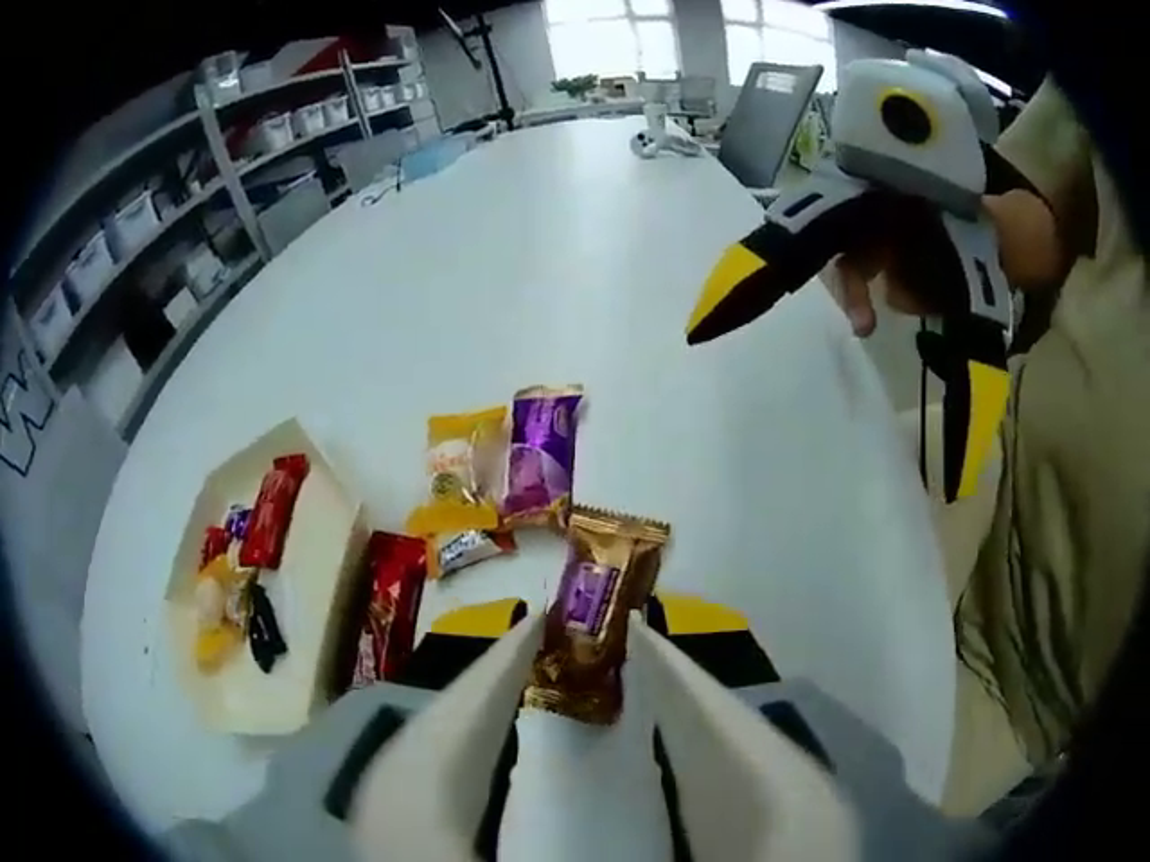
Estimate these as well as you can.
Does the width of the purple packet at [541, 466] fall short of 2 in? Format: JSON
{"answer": true}
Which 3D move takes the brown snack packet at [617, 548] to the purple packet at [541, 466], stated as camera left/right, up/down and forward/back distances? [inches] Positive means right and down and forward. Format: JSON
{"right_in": -1.2, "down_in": -1.2, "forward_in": 1.0}
